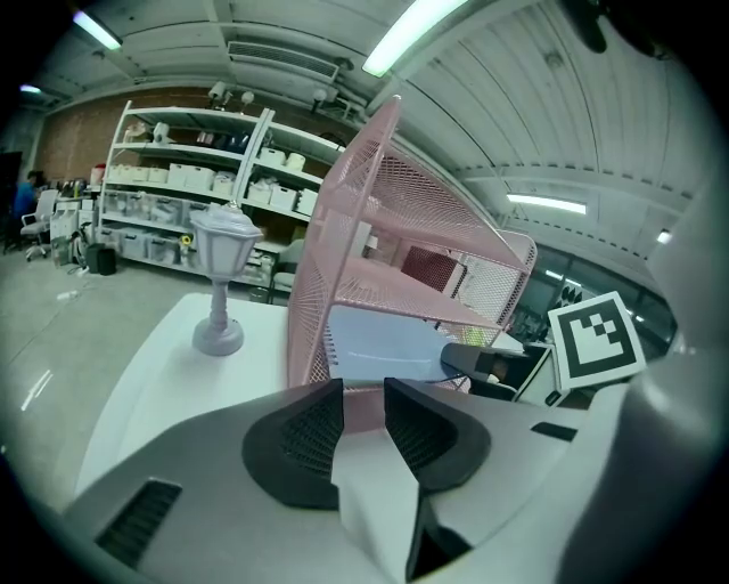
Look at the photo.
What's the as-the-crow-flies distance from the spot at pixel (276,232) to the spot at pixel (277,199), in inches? roughly 25.6 inches
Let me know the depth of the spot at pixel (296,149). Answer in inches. Estimated at 70.2 inches.
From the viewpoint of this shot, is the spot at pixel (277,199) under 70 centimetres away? no
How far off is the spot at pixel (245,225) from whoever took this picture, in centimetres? Roughly 16.9 centimetres.
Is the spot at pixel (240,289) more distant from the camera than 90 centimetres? yes
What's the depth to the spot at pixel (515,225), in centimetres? It's 300.6 centimetres away.
